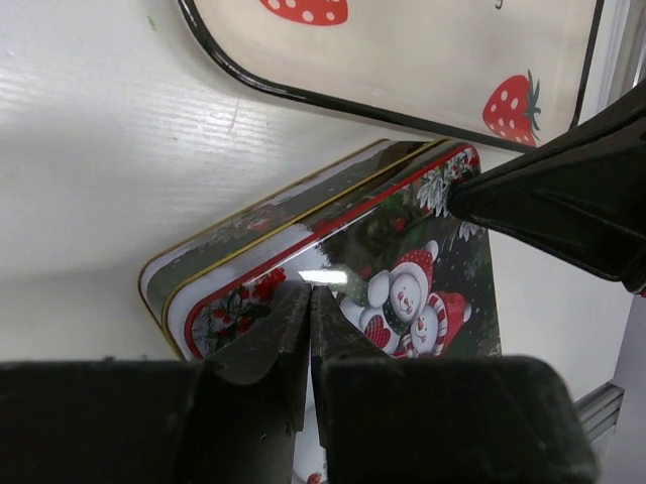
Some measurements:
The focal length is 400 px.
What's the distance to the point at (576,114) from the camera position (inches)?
Its depth is about 13.8 inches.
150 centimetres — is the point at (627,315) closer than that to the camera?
yep
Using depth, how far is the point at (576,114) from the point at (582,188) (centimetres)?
About 22.9 centimetres.
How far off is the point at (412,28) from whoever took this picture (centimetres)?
Somewhere near 23.2 centimetres.
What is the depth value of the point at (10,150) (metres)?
Close to 0.138 metres.
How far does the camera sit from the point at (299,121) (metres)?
It's roughly 0.204 metres from the lens.
